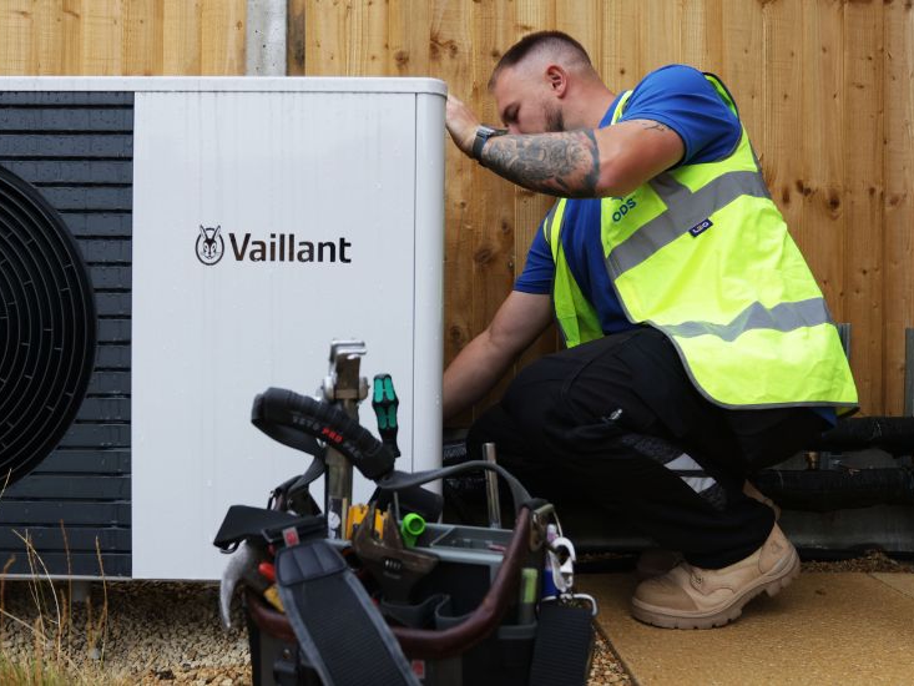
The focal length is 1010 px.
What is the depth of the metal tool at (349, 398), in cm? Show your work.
Edges: (345, 340), (345, 536)
Physical size across the view ≈ 22.9 cm
Size in the image = 536 − 340 = 196 px
Depth = focal length × physical size ÷ size in the image = 1010 × 22.9 ÷ 196 = 118.0 cm
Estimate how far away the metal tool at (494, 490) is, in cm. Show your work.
Edges: (489, 442), (496, 528)
Physical size across the view ≈ 10.6 cm
Size in the image = √((496 − 489)² + (528 − 442)²) = 86 px
Depth = focal length × physical size ÷ size in the image = 1010 × 10.6 ÷ 86 = 124.5 cm
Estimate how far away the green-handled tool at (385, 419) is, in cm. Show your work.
Edges: (390, 375), (392, 454)
Physical size across the view ≈ 9.4 cm
Size in the image = √((392 − 390)² + (454 − 375)²) = 79 px
Depth = focal length × physical size ÷ size in the image = 1010 × 9.4 ÷ 79 = 120.2 cm
